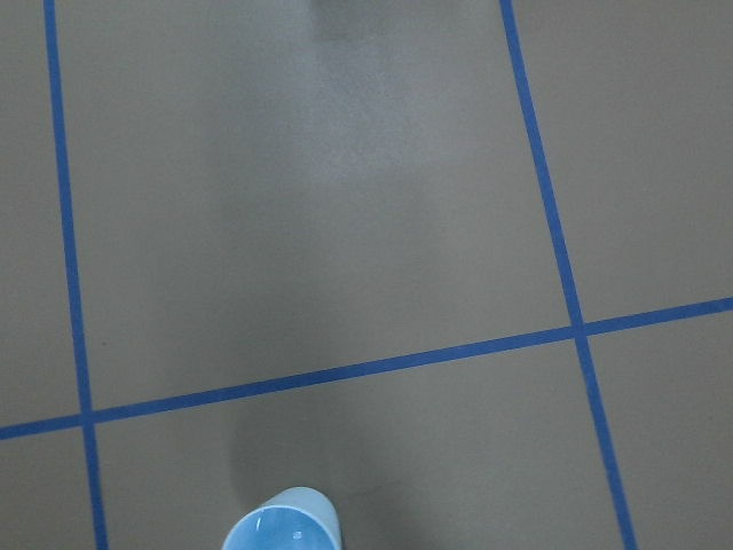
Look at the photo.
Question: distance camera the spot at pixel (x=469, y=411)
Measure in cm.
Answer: roughly 41.4 centimetres

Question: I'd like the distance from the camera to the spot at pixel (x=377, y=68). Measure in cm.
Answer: roughly 45.2 centimetres

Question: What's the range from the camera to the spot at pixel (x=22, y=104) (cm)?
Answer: roughly 46.1 centimetres

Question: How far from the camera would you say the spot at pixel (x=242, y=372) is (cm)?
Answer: roughly 42.4 centimetres

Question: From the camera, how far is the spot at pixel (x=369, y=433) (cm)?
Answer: roughly 41.5 centimetres

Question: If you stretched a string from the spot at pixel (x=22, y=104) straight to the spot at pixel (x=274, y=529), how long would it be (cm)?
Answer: roughly 41.8 centimetres

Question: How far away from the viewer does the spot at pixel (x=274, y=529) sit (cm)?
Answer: roughly 40.1 centimetres

